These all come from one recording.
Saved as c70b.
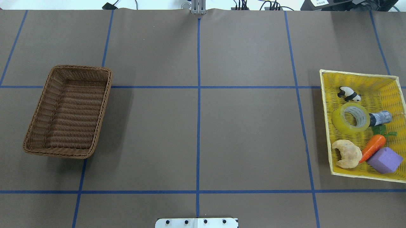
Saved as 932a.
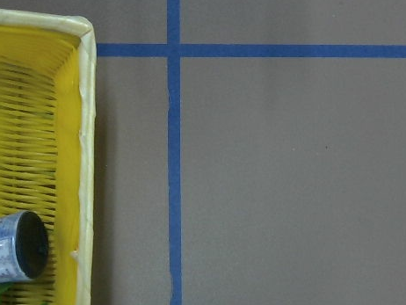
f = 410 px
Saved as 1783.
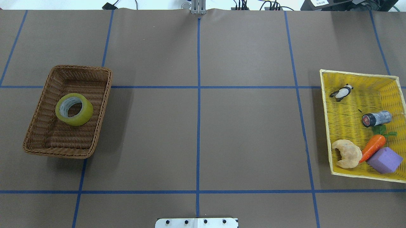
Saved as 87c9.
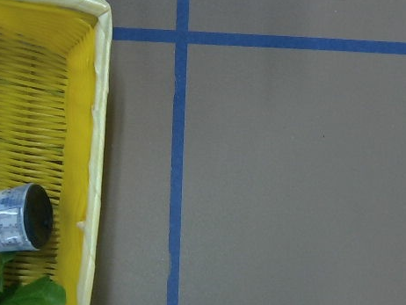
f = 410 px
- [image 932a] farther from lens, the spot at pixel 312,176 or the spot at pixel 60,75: The spot at pixel 312,176.
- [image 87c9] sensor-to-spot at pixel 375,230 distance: 36.1 cm.
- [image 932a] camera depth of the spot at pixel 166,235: 33.2 cm.
